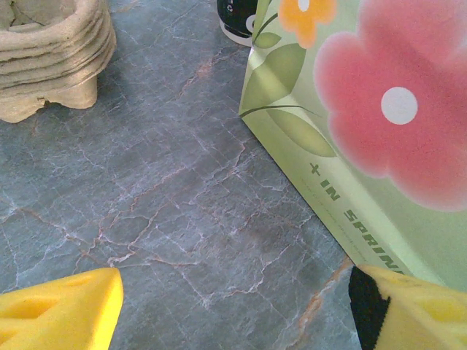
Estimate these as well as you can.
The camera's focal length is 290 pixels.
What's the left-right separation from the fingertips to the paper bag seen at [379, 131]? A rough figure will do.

0.05 metres to the right

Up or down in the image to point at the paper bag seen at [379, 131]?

Up

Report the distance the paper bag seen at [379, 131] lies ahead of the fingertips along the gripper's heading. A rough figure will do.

0.03 metres

